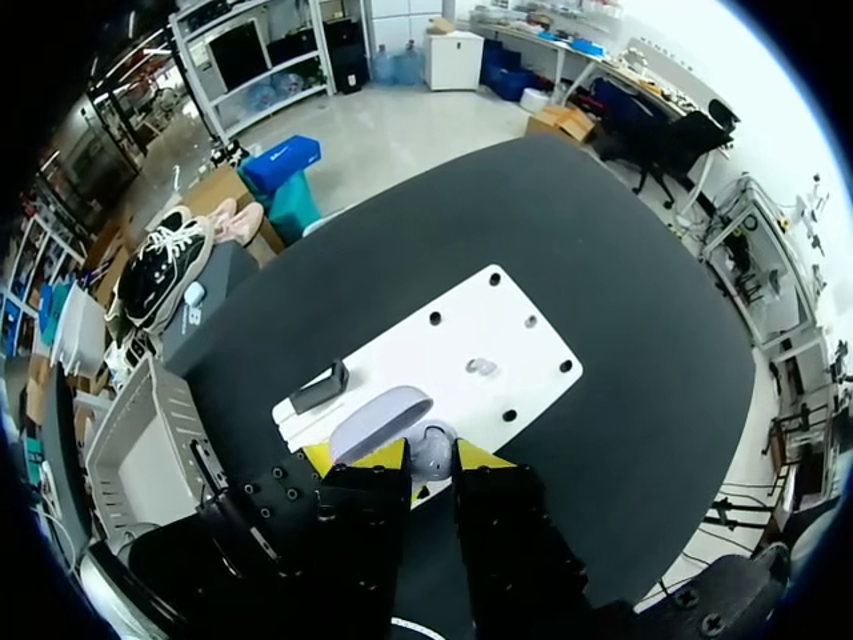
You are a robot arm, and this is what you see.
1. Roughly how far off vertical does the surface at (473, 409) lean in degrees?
Around 90°.
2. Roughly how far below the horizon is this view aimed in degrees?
Around 68°.
